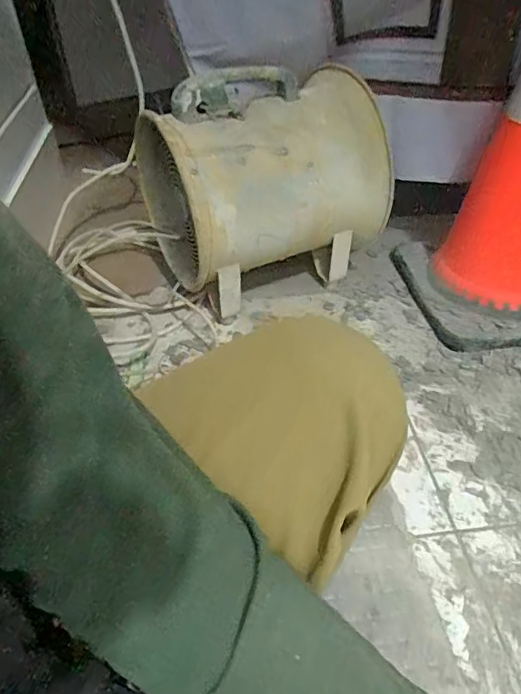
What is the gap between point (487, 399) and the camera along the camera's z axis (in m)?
0.864

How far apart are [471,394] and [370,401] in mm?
634

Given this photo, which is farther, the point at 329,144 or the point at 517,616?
the point at 329,144

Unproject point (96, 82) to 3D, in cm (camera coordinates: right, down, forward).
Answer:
(-35.7, -57.5, 109.1)

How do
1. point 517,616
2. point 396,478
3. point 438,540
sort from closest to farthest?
1. point 517,616
2. point 438,540
3. point 396,478

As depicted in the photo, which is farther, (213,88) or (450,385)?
(450,385)

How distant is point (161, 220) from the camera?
1.011 meters

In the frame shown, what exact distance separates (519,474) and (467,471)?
7.3 cm

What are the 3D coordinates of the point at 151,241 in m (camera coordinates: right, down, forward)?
(-0.252, -0.244, 1.162)

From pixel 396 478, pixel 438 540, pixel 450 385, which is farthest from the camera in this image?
pixel 450 385

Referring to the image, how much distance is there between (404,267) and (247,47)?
0.617 meters

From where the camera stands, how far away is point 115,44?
0.989 metres

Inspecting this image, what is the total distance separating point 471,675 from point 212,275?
68.3 centimetres

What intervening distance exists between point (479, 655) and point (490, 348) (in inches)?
21.19

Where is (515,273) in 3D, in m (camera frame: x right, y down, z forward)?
(0.728, -0.209, 1.433)

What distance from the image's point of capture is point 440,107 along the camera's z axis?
3.118 feet

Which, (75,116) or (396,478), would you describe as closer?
(396,478)

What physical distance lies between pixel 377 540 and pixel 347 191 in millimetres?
557

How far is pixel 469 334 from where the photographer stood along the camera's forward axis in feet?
3.119

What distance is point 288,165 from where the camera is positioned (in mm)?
800

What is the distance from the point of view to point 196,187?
0.771 metres

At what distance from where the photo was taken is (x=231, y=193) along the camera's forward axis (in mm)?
794

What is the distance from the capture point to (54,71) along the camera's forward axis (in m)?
1.163
